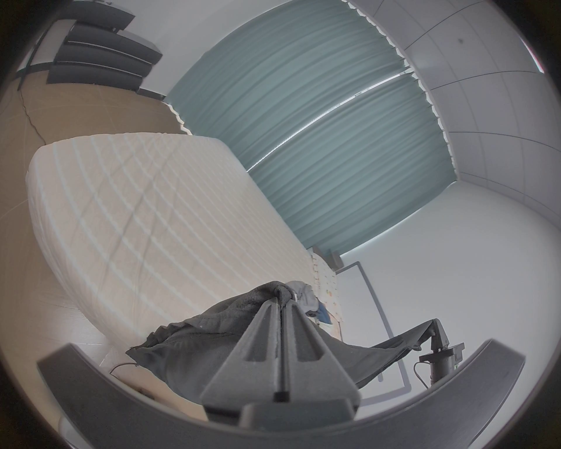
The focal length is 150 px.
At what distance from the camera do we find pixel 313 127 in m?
1.480

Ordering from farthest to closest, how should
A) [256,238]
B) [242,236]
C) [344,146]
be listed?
[344,146] → [256,238] → [242,236]

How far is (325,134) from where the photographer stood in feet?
4.910

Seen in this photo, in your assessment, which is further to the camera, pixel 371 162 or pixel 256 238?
pixel 371 162

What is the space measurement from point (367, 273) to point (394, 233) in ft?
2.328

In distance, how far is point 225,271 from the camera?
0.571m

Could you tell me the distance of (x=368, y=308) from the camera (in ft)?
3.853

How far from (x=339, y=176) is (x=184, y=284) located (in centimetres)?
177.9

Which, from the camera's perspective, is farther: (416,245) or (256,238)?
(416,245)

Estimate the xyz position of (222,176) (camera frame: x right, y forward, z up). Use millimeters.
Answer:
(-394, 969, 330)

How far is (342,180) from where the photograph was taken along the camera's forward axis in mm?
1687

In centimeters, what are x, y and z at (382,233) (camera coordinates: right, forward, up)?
(143.0, 187.4, -12.3)

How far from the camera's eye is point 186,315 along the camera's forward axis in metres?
0.347

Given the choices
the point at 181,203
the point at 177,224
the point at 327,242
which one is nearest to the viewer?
the point at 177,224

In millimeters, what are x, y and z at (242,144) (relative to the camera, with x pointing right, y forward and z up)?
(-449, 1632, 939)

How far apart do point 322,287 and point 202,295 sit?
1.104 metres

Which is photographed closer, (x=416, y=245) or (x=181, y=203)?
(x=181, y=203)

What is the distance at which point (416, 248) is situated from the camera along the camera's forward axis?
1.302 m

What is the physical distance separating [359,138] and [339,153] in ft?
0.982

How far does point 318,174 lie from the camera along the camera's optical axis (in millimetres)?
1691

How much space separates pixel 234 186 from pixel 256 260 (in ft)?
1.844

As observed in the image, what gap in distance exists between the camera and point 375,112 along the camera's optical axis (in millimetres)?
1298

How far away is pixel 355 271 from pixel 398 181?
1263 mm
